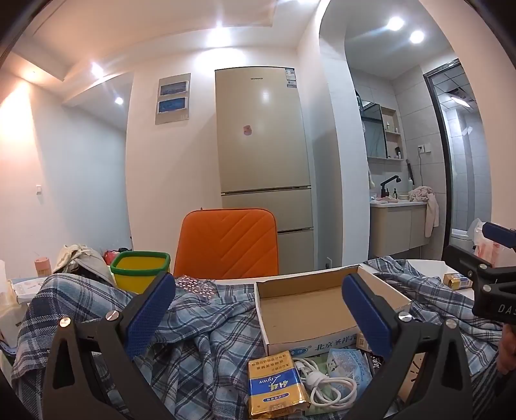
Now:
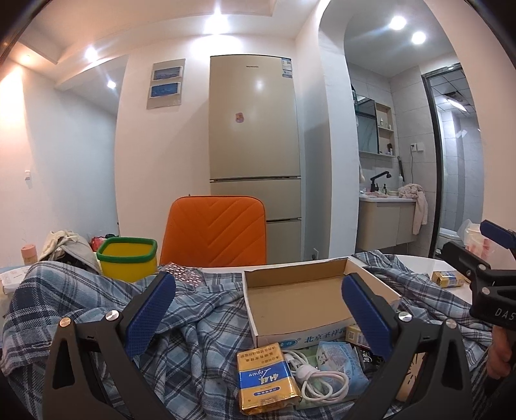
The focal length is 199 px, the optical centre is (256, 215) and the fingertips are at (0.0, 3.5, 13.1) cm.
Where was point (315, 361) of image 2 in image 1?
[325, 368]
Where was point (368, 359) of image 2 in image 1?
[378, 364]
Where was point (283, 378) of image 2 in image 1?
[293, 384]
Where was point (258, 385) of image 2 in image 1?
[268, 391]
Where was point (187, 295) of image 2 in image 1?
[200, 307]
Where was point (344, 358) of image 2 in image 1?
[354, 364]
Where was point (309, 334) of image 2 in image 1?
[319, 342]
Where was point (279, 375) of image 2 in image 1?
[288, 382]
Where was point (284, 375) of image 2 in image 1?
[293, 382]
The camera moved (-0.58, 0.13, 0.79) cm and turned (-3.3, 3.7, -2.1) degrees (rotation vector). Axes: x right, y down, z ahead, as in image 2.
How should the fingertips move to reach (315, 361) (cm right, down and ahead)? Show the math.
Match in image 1: (325, 368)
Lens distortion: too large to triangulate
Estimated depth ≈ 19.0 cm
Right of the camera ≈ 7.3 cm
Down from the camera ≈ 18.2 cm
From the fingertips = (right, down, depth) - fingertips = (7.3, 18.2, 19.0) - (0.0, 3.5, 13.1) = (7.3, 14.7, 5.9) cm
Is that point where the fingertips would close? no
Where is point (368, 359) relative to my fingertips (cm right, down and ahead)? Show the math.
Match in image 1: (378, 364)
Lens distortion: too large to triangulate
Estimated depth ≈ 15.9 cm
Right of the camera ≈ 13.1 cm
Down from the camera ≈ 16.9 cm
From the fingertips = (right, down, depth) - fingertips = (13.1, 16.9, 15.9) - (0.0, 3.5, 13.1) = (13.1, 13.4, 2.8) cm
Is that point where the fingertips would close? no
